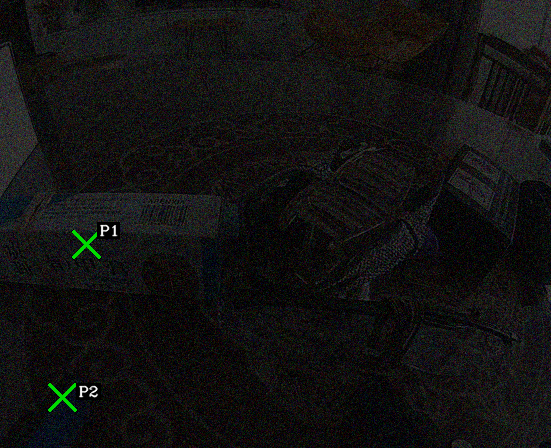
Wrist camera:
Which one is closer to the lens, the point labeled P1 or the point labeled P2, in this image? Should be the point labeled P2.
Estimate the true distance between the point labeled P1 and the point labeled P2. Best guess: 6.0 cm.
